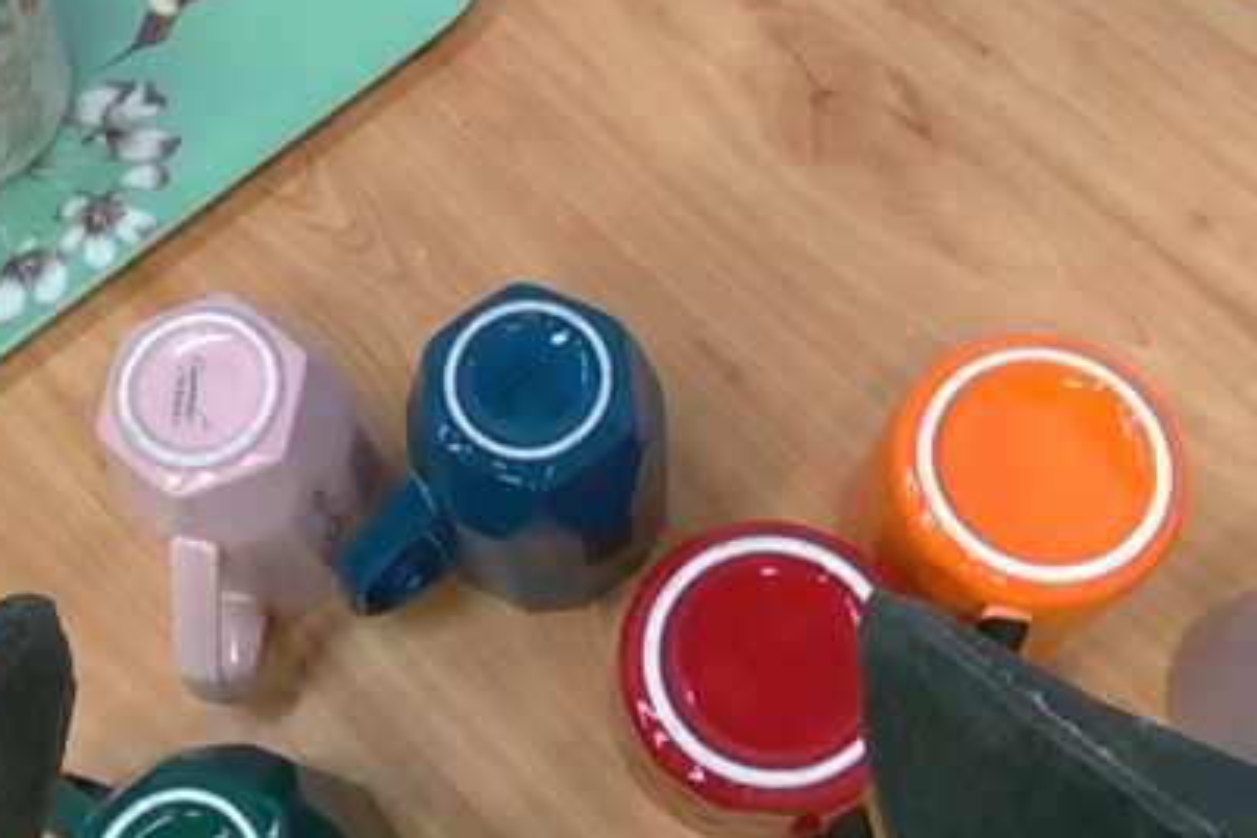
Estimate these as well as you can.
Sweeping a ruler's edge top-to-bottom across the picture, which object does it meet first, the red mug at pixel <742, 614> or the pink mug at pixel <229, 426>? the pink mug
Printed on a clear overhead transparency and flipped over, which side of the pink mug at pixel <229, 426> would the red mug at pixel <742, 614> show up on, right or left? left
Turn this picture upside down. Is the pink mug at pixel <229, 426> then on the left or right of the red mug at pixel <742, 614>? right
